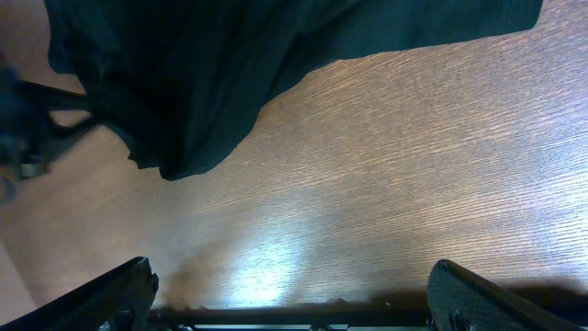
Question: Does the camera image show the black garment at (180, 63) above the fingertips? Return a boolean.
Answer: True.

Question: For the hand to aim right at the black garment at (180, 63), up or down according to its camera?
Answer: Should be up.

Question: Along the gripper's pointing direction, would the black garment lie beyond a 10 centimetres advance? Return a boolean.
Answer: true

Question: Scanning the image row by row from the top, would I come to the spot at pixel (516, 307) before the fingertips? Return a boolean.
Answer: False.

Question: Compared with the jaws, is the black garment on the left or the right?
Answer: Left!

